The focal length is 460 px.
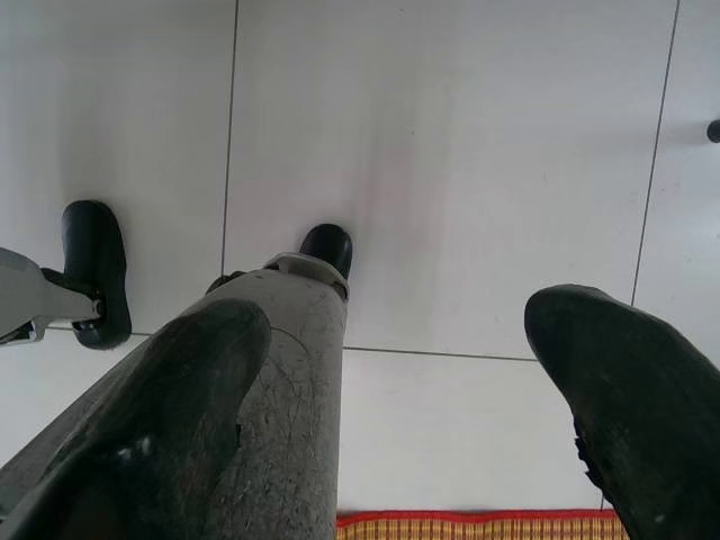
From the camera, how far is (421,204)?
55.8 centimetres

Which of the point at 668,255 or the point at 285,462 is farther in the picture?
the point at 668,255

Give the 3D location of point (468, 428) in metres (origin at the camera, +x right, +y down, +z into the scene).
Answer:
(0.141, 0.215, 0.602)

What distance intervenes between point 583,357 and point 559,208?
0.534 meters

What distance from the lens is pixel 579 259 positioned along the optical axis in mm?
581

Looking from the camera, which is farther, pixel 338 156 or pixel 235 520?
pixel 338 156

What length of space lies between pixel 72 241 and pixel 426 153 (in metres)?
0.439

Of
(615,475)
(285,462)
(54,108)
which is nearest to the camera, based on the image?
(615,475)

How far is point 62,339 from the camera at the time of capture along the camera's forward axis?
1.943 feet

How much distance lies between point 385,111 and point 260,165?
162 millimetres

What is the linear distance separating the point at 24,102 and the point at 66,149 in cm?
6.8

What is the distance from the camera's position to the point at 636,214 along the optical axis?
573 mm

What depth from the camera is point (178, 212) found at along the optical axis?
1.836ft

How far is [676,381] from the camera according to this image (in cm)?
6.4

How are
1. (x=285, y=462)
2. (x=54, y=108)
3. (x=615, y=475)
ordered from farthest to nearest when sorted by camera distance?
1. (x=54, y=108)
2. (x=285, y=462)
3. (x=615, y=475)

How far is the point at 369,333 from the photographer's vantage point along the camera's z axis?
1.915 ft

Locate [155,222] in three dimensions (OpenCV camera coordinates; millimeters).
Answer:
(-252, -52, 563)

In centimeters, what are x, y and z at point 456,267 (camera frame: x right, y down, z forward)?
(12.0, 0.4, 57.9)

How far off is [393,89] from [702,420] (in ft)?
1.748

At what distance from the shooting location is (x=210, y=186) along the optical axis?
0.552 metres

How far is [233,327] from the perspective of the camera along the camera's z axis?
8.3 cm

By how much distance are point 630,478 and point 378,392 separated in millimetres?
550
